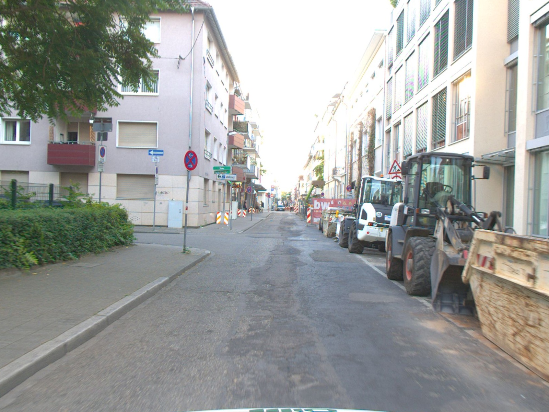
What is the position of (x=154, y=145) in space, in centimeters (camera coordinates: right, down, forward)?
(-668, -323, 3066)

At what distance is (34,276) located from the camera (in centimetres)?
951

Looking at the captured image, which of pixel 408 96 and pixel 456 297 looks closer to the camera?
pixel 456 297

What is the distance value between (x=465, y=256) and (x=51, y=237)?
8.18 m

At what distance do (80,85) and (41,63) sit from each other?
319 cm

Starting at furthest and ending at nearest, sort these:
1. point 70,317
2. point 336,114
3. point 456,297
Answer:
point 336,114, point 456,297, point 70,317

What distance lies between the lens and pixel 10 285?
8.45m

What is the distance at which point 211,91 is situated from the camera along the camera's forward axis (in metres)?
34.9

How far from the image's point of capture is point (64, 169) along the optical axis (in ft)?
100

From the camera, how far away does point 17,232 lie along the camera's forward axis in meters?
10.1

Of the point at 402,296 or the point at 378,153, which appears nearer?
the point at 402,296

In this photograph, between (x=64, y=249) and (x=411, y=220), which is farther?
(x=64, y=249)

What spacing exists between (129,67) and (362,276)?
8.10m

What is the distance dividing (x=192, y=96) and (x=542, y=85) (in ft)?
63.1

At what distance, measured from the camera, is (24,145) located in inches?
1203

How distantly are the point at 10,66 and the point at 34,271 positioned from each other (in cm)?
924

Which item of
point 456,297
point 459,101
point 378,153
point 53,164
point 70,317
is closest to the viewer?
point 70,317

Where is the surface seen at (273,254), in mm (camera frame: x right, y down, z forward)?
(-20, 1297, 15401)

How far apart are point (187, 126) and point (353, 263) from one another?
61.4 ft

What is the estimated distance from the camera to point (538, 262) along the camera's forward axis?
538cm

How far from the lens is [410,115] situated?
30722mm

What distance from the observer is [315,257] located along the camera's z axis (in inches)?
594

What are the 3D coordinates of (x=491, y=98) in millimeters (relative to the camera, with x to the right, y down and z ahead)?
(7790, -3688, 20051)
